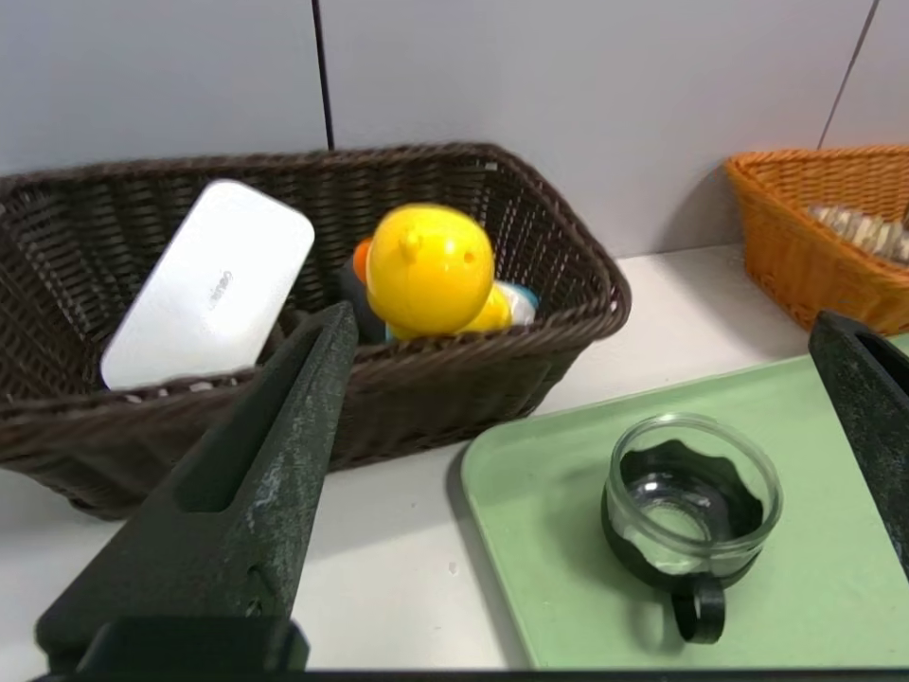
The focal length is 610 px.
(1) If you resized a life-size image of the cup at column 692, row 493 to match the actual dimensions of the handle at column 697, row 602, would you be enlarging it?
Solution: No
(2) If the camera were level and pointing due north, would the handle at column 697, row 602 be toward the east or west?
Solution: East
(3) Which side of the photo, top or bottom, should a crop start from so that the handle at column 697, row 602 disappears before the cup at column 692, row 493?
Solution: Bottom
